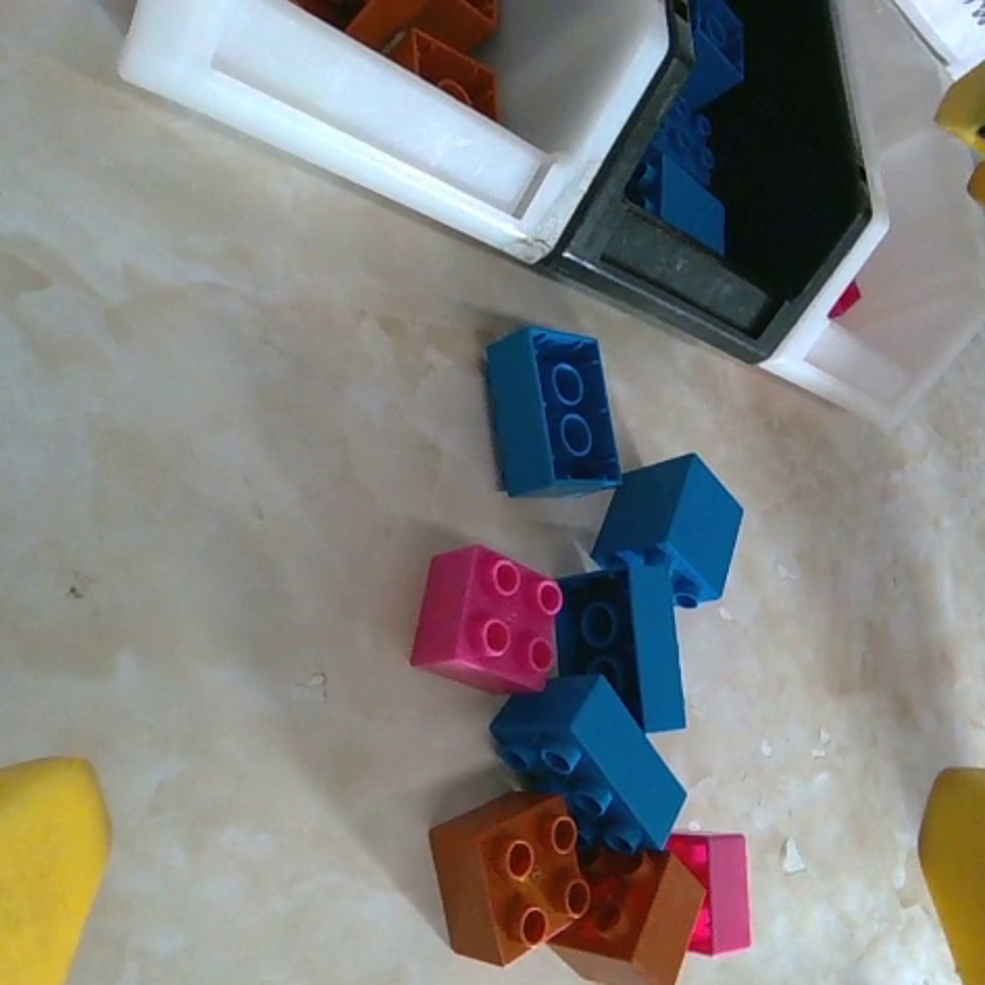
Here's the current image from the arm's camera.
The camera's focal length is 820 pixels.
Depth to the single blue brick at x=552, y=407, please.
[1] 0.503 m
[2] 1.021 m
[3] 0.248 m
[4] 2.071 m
3
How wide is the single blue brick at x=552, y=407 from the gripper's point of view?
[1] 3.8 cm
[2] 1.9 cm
1
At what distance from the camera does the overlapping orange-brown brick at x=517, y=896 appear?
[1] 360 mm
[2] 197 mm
2
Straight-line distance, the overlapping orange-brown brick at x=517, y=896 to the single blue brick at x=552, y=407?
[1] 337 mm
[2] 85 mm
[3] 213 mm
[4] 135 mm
4
